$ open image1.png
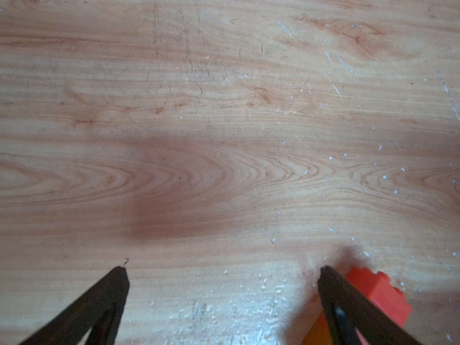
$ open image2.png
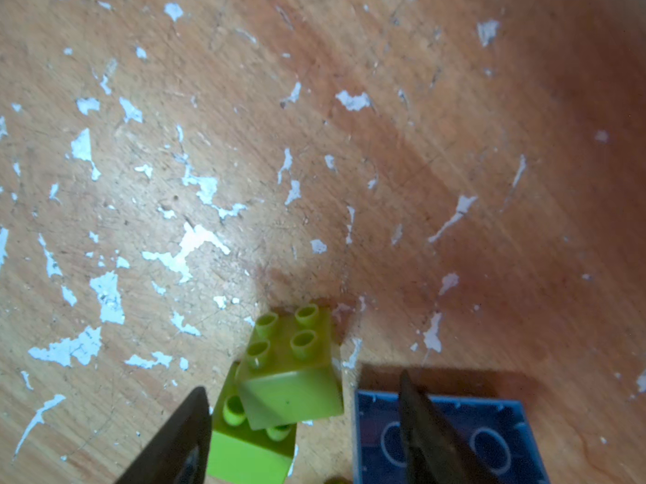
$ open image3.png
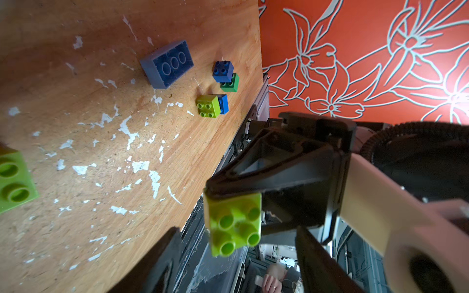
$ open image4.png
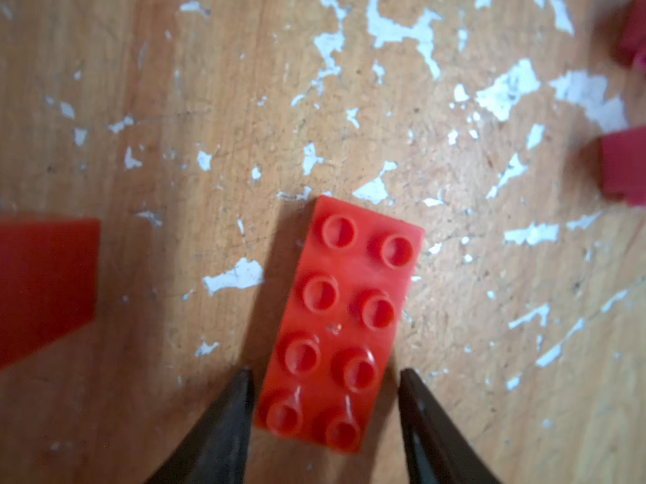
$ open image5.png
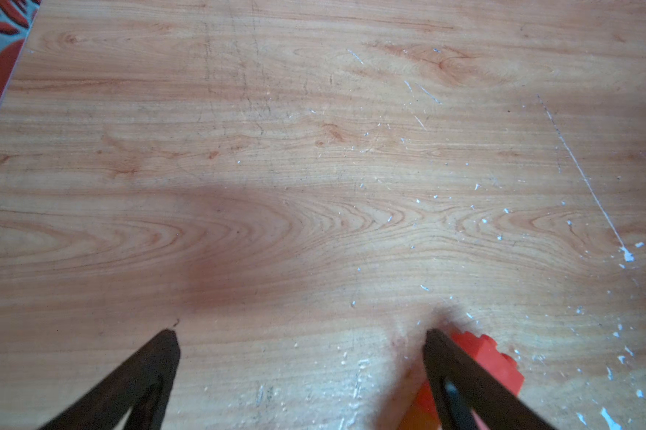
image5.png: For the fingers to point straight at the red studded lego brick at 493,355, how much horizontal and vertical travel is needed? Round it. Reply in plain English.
13 centimetres to the right and 7 centimetres down should do it.
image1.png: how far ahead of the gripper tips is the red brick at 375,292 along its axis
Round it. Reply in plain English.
Estimated 3 centimetres.
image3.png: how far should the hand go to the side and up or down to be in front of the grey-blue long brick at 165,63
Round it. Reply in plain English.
It needs 8 centimetres to the left and 8 centimetres up.
